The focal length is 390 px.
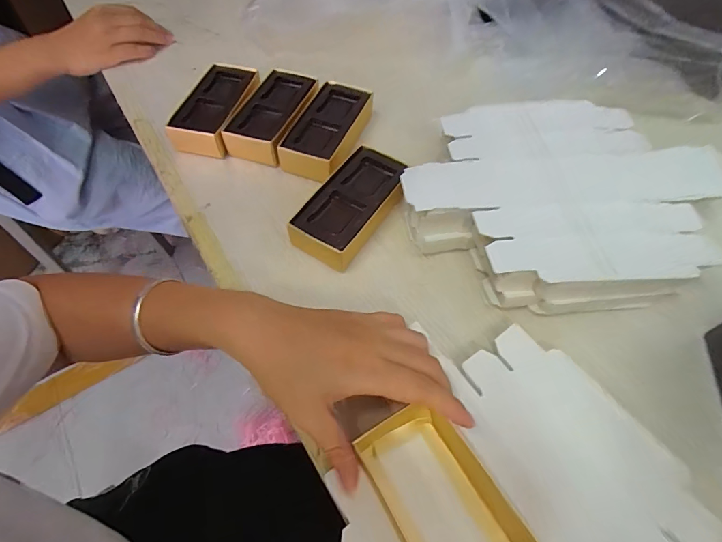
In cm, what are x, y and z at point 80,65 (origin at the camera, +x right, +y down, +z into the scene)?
(-34.8, -25.4, 45.5)

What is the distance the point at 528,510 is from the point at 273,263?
0.802 feet

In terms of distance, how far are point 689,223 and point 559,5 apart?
331 millimetres

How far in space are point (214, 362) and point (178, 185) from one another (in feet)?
2.49

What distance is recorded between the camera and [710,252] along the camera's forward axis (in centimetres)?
29.8

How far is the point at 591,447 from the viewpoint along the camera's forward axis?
0.860 feet

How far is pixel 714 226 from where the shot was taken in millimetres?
369

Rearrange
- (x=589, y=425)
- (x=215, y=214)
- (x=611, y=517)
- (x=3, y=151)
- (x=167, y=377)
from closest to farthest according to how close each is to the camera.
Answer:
(x=611, y=517) < (x=589, y=425) < (x=215, y=214) < (x=3, y=151) < (x=167, y=377)

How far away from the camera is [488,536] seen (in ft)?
0.76

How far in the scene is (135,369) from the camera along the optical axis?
39.29 inches

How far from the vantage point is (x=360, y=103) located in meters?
0.40

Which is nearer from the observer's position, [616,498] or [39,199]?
[616,498]

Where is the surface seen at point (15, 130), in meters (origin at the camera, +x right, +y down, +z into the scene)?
(-0.588, -0.240, 0.623)

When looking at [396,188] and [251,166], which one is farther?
[251,166]

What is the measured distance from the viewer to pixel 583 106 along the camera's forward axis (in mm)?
371

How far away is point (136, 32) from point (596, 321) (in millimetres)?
593

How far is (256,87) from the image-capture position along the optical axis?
40.8cm

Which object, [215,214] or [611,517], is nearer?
[611,517]

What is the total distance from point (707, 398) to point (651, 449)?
0.07m

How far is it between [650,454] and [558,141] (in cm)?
24.3

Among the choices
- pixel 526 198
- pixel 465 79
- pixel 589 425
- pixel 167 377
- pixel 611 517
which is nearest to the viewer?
pixel 611 517

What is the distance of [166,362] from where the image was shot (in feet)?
3.32

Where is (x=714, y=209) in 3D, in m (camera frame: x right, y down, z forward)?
(0.324, -0.057, 0.381)
